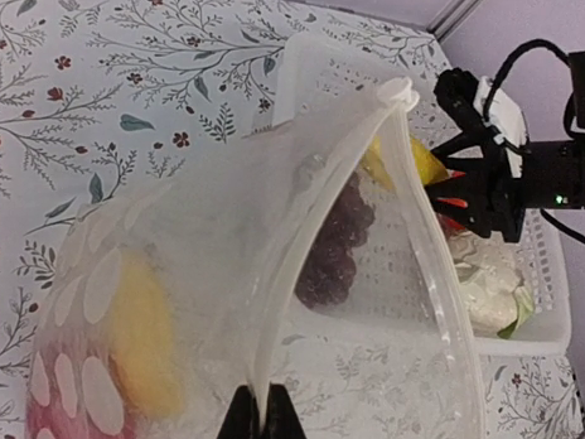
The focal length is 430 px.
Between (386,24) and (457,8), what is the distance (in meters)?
0.166

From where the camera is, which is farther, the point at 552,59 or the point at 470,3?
the point at 470,3

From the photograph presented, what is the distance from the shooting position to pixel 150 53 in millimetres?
400

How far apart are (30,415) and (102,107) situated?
10.48 inches

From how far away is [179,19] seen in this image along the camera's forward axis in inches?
17.19

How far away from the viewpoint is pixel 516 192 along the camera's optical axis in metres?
0.316

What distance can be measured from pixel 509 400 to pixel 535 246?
18.6cm

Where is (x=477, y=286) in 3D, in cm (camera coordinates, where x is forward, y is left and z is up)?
(37.7, -17.3, -6.5)

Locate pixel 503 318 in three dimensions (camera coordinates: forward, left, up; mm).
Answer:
(372, -202, -97)

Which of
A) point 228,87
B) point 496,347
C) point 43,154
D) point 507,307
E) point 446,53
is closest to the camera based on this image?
point 43,154

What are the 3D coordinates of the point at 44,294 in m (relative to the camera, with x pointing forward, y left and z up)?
(0.276, 0.180, -0.058)

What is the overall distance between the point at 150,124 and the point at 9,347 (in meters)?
0.228

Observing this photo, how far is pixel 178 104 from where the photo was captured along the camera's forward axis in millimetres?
393

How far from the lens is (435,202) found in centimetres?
36.9

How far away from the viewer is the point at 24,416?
0.778 ft

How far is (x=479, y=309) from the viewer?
37.1 centimetres

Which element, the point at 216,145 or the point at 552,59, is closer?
the point at 216,145

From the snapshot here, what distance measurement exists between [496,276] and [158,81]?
0.382m

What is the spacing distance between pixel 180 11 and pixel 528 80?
540 mm

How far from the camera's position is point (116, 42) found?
0.387 m

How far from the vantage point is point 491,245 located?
0.412 metres

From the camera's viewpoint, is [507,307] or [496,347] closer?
[496,347]

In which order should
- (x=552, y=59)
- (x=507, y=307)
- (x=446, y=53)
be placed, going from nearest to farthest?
(x=507, y=307) < (x=552, y=59) < (x=446, y=53)
